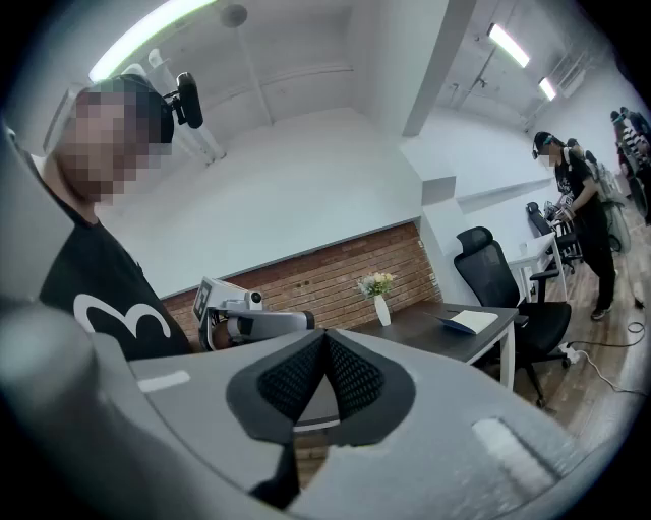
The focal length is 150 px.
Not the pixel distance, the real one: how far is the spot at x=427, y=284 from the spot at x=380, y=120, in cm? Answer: about 164.3 centimeters
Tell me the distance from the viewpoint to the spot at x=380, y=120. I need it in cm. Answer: about 119.5 centimeters
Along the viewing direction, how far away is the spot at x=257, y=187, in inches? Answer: about 48.9 inches
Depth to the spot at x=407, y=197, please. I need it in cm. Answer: about 116.3 centimeters
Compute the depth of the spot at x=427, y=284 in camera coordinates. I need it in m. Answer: about 1.151 meters
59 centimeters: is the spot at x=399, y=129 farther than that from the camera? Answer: yes
